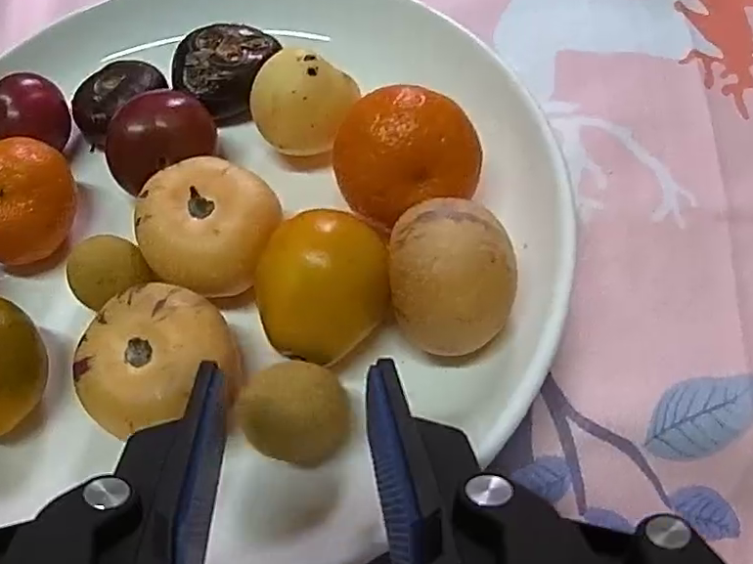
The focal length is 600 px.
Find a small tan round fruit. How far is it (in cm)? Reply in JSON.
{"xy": [293, 408], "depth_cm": 14.6}
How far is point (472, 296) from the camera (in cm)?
14.3
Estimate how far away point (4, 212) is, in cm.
18.4
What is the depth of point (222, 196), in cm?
17.8
